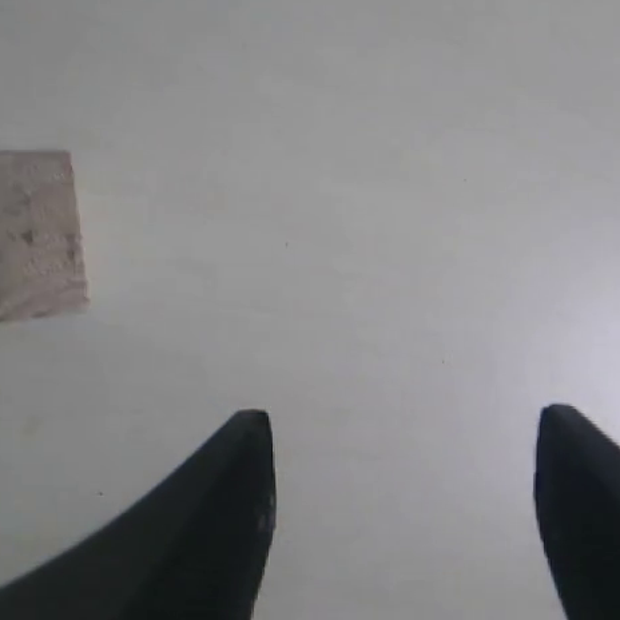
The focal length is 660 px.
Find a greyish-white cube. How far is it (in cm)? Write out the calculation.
Pixel: (27, 238)
Edges: (30, 151), (30, 317)
Span in the image = 317 - 151 = 166 px
True span ≈ 4.7 cm
Distance from the camera = focal length * true span / span in the image = 660 * 4.7 / 166 = 18.7 cm
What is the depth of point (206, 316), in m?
0.258
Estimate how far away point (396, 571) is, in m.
0.292
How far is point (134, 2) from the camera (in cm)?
25.2
